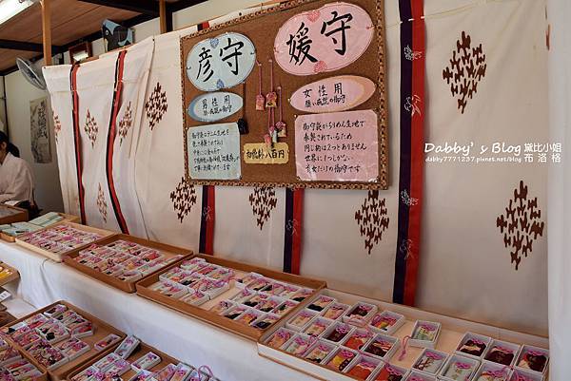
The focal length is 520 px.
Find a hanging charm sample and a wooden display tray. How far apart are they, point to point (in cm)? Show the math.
Hanging charm sample: at (281, 121), depth ≈ 171.7 cm
Wooden display tray: at (225, 295), depth ≈ 168.4 cm
Offset in the image plane ≈ 59.7 cm
Depth offset = 171.7 - 168.4 = 3.3 cm
Straight-line distance = √(offset in the image plane² + depth offset²) = √(59.7² + 3.3²) = 59.8 cm
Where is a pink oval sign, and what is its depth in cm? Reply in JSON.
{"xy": [333, 94], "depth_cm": 159.7}
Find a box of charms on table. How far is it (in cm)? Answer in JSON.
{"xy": [228, 293], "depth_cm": 170.7}
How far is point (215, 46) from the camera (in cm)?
189.3
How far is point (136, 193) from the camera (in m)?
2.355
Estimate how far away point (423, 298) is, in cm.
154.8
